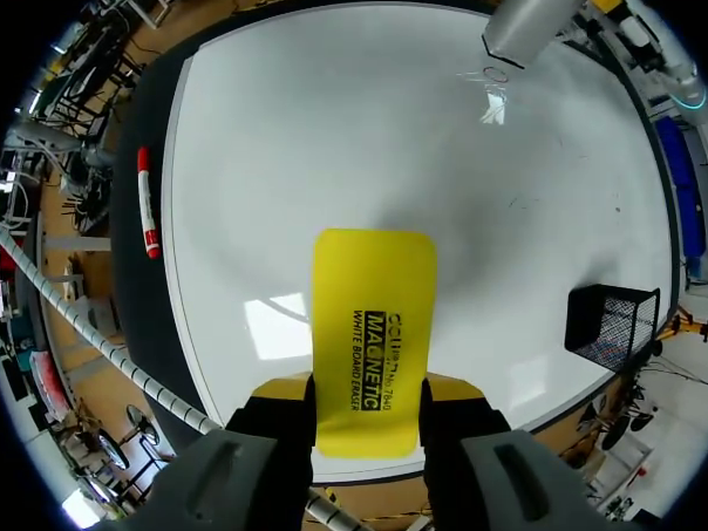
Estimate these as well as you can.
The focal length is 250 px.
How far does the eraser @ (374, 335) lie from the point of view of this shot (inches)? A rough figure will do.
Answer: Its depth is about 4 inches.
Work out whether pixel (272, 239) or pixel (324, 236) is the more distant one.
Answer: Pixel (272, 239), it's more distant.
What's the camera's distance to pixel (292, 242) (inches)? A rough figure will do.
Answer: 8 inches.
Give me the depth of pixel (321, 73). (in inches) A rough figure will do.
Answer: Pixel (321, 73) sits about 8 inches away.
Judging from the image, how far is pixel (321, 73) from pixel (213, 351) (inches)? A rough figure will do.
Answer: It's about 12 inches.
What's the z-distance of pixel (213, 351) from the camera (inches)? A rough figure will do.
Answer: Close to 8 inches.
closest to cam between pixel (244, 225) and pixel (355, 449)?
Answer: It's pixel (355, 449).
